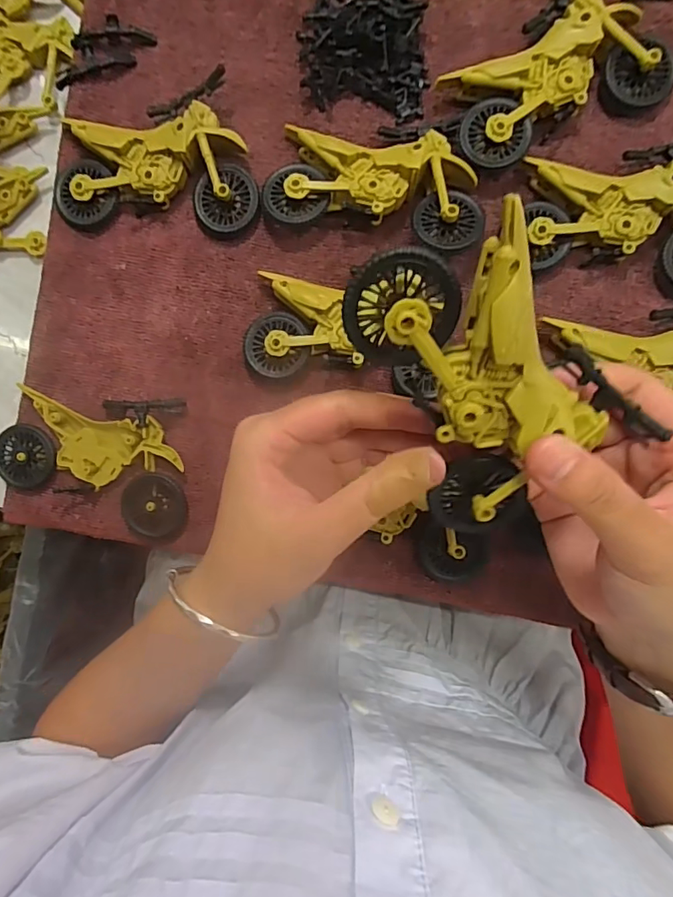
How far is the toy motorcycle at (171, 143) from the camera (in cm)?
27.9
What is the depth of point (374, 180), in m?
0.26
